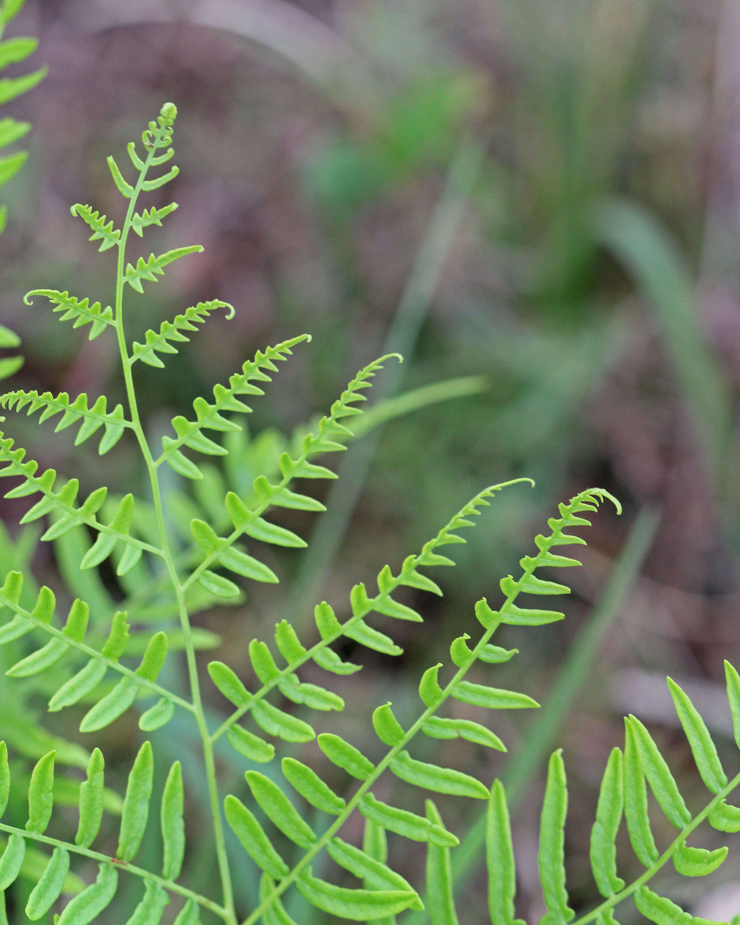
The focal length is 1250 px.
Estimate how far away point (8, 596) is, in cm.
17.7
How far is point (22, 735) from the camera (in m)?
0.24
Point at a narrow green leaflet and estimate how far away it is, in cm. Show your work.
Location: (608, 826)
Edges: (602, 894), (613, 748)
Span in the image = √((613 - 602)² + (894 - 748)²) = 146 px
Actual span ≈ 2.1 cm
Depth = focal length · actual span / span in the image = 1250 · 2.1 / 146 = 18.0 cm
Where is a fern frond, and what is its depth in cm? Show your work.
Location: (349, 632)
Edges: (213, 734), (523, 479)
Span in the image = √((523 - 213)² + (734 - 479)²) = 401 px
Actual span ≈ 5.9 cm
Depth = focal length · actual span / span in the image = 1250 · 5.9 / 401 = 18.4 cm
